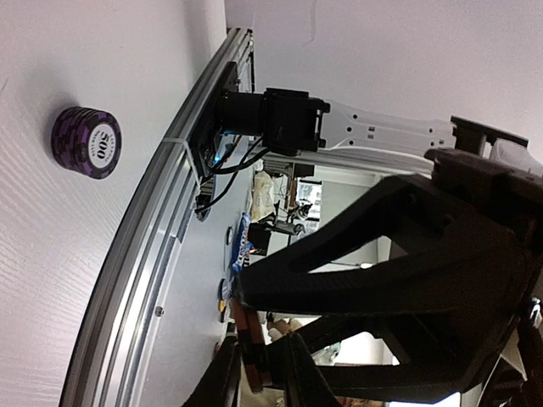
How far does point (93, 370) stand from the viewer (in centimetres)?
17.0

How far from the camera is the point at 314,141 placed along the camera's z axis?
357 mm

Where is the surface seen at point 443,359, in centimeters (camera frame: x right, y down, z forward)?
(7.1, 6.4, 8.7)

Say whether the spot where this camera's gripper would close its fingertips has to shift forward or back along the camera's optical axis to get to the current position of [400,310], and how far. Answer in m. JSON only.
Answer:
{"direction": "back", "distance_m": 0.025}

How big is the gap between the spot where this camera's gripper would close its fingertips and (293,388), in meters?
0.034

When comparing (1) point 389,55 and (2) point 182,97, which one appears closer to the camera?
(2) point 182,97

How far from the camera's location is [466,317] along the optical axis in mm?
80

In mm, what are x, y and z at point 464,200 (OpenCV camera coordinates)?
(71, 1, 85)

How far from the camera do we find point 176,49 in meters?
0.269

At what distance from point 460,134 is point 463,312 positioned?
342 millimetres

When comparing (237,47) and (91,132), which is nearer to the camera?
(91,132)

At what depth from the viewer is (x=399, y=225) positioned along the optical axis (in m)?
0.104

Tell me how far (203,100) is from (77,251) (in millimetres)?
237

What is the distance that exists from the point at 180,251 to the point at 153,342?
0.366 ft

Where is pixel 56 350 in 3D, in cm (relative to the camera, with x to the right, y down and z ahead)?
(-13.8, 10.1, 14.0)

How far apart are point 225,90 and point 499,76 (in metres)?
0.537

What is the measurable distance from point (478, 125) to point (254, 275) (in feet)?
1.313

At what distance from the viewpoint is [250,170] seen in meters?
0.788

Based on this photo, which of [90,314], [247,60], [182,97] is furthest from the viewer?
[247,60]

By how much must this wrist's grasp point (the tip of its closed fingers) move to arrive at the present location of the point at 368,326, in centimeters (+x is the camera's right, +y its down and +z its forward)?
(5.0, 0.7, 2.9)

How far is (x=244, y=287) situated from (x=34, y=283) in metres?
0.139

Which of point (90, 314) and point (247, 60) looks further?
point (247, 60)

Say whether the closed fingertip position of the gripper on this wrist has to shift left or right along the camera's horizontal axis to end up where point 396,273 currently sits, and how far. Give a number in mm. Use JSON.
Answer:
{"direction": "right", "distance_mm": 34}

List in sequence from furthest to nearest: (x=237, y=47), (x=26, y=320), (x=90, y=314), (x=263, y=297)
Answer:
(x=237, y=47)
(x=90, y=314)
(x=26, y=320)
(x=263, y=297)

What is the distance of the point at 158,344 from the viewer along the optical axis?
0.288 metres

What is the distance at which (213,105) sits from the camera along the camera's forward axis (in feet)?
1.182

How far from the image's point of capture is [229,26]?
0.452m
